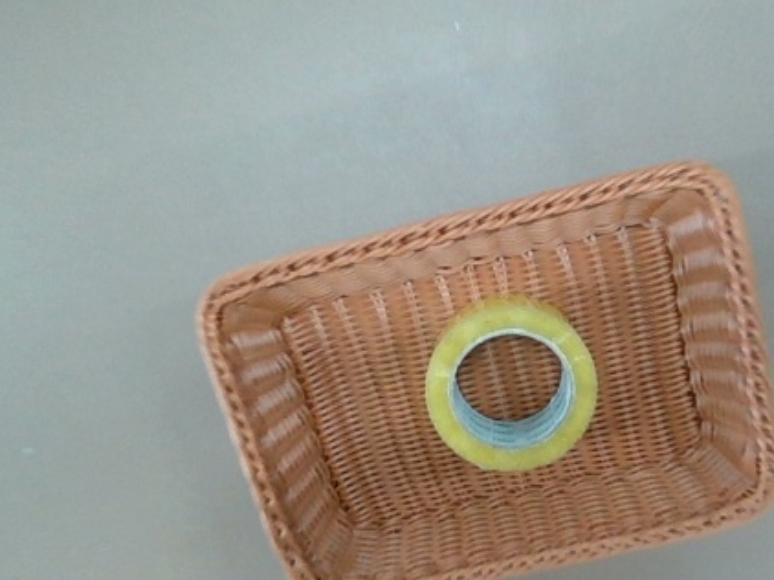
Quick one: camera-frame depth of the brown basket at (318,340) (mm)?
As far as I can tell, the brown basket at (318,340) is 504 mm from the camera.

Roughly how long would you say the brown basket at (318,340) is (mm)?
The maximum extent of the brown basket at (318,340) is roughly 345 mm.

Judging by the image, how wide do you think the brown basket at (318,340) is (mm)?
Edge to edge, the brown basket at (318,340) spans 243 mm.

